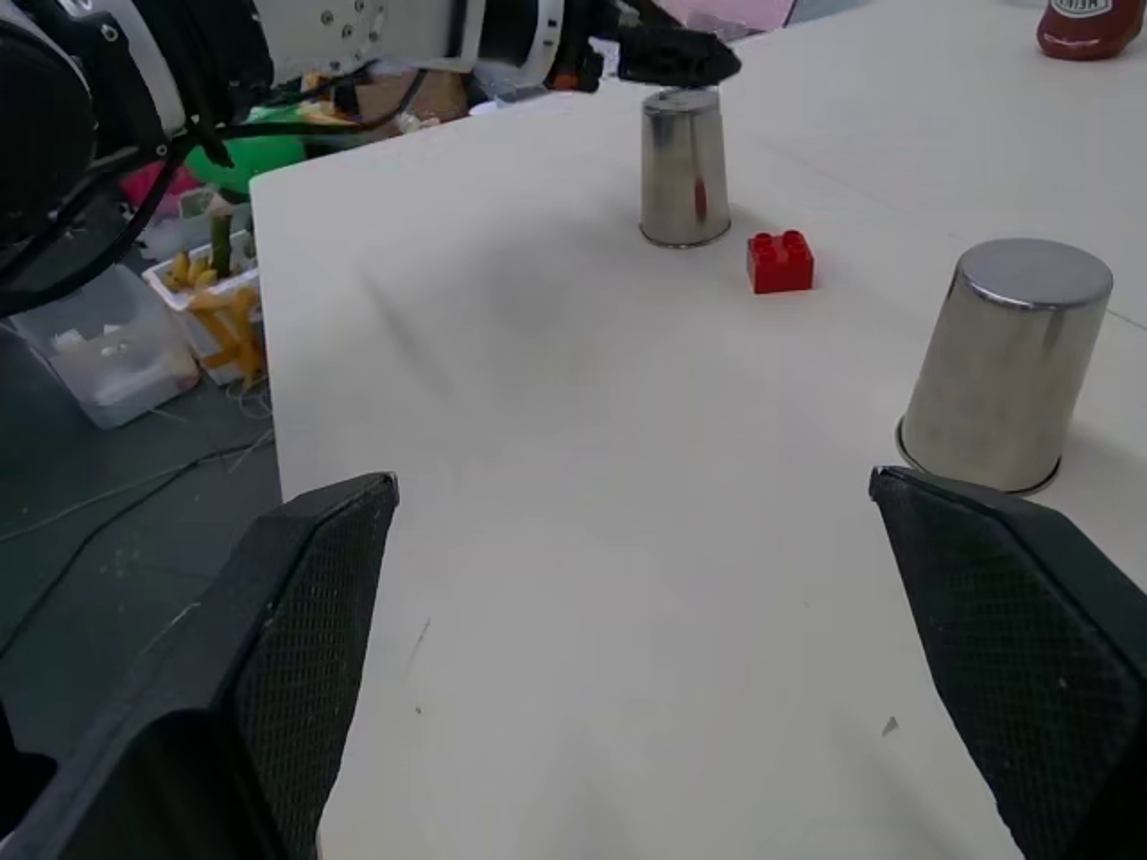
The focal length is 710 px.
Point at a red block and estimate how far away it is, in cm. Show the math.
Position in the image: (778, 258)
Edges: (748, 264), (812, 260)
Apparent size = sqrt((812 - 748)^2 + (264 - 260)^2) = 64 px
True size ≈ 3.2 cm
Depth = focal length * true size / apparent size = 710 * 3.2 / 64 = 35.5 cm
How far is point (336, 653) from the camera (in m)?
0.077
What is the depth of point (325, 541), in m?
0.076
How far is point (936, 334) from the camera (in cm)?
24.1
